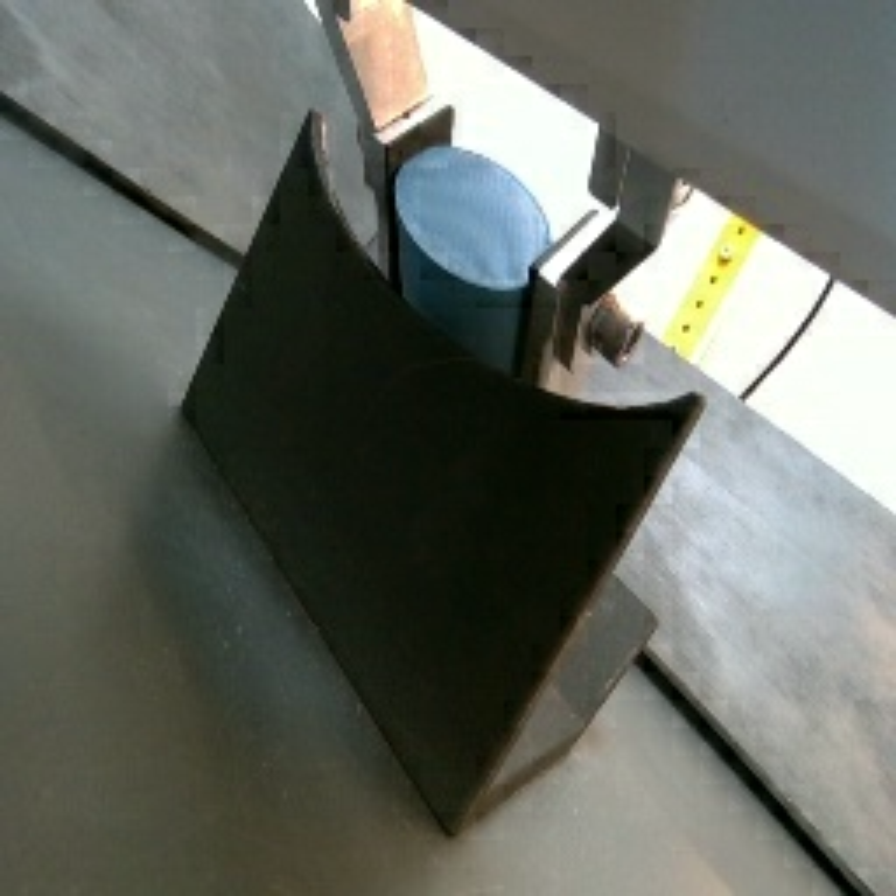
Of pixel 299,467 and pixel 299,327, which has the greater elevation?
Pixel 299,327

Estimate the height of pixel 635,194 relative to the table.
Roughly 0.091 m

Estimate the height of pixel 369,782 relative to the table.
Roughly 0.000 m

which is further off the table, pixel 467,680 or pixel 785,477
Pixel 785,477

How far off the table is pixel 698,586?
Roughly 0.044 m

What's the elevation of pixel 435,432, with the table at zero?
Roughly 0.043 m

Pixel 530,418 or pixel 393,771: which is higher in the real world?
Pixel 530,418

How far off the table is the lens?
Roughly 0.059 m

